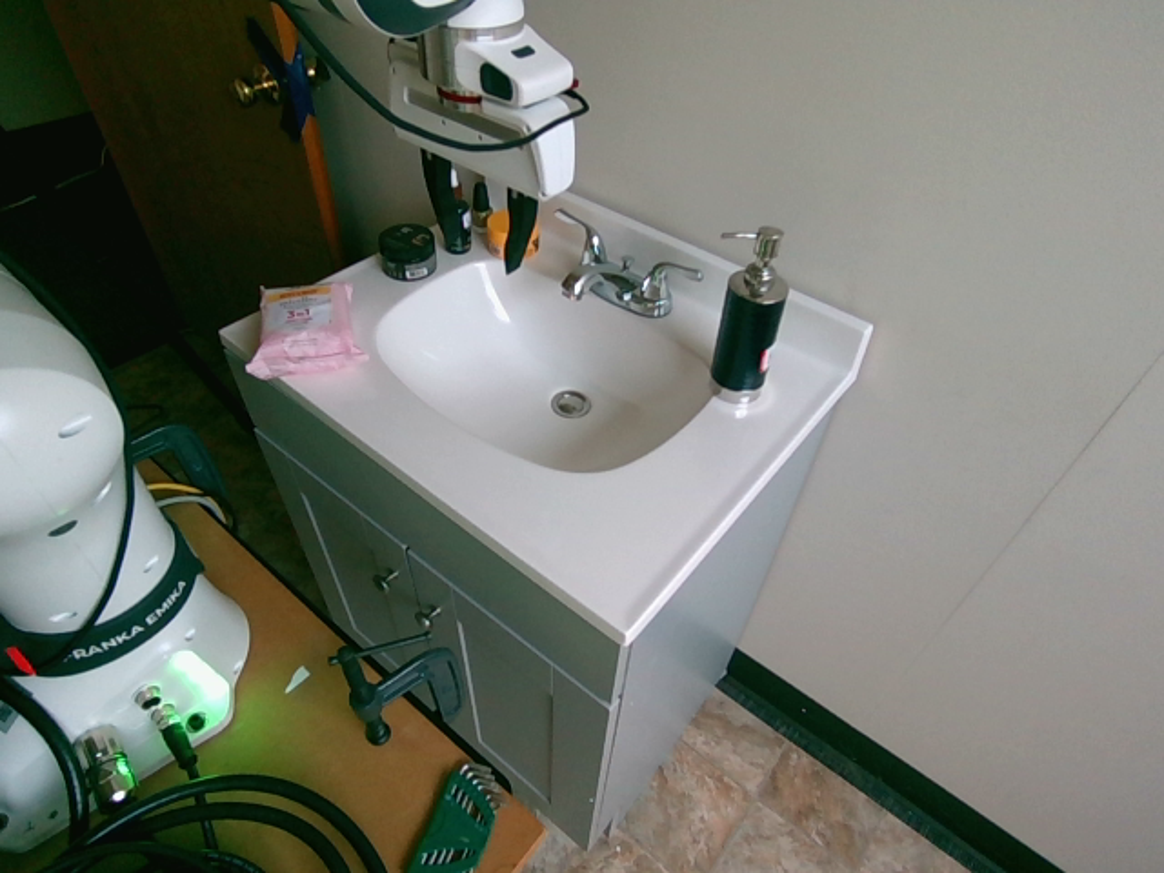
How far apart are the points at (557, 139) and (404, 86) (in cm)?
16.8
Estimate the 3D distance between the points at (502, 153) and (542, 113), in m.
0.059
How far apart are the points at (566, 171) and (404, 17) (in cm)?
17.8
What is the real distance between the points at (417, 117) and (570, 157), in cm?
15.7
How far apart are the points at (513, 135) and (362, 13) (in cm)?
15.2
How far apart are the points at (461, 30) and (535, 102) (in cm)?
7.4
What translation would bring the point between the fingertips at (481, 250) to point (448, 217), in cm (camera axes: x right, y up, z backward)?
-3.3, 3.2, 0.2
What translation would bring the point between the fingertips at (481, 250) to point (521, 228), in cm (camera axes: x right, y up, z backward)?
4.5, 0.6, 5.6
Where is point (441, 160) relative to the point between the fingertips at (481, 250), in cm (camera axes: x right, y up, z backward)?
-3.1, 7.2, 4.6
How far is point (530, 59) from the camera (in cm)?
54.8
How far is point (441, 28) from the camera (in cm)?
53.9
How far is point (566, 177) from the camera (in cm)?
60.6
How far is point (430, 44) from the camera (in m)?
0.553
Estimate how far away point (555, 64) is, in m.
0.556
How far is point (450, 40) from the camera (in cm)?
54.3
